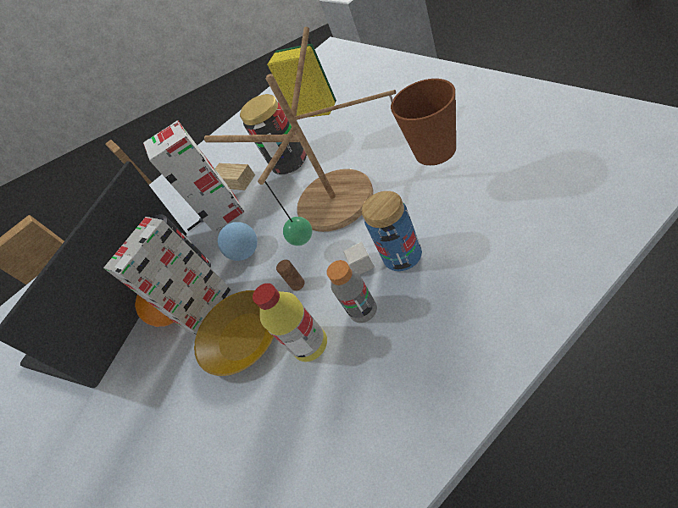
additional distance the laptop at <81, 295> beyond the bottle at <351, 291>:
4.3 in
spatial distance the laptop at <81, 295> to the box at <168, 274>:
6.0 in
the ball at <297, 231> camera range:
26.3 in
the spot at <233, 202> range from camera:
33.5 in
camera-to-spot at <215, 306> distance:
28.2 in
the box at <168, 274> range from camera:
25.4 in
